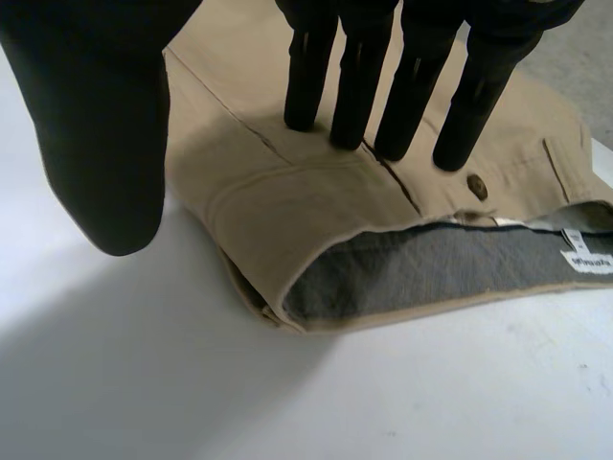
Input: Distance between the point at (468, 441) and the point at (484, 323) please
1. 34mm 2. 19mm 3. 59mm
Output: 3.
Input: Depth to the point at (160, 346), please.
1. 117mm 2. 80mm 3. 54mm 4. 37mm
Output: 1.
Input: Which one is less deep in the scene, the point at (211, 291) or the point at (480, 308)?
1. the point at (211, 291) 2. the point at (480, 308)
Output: 1.
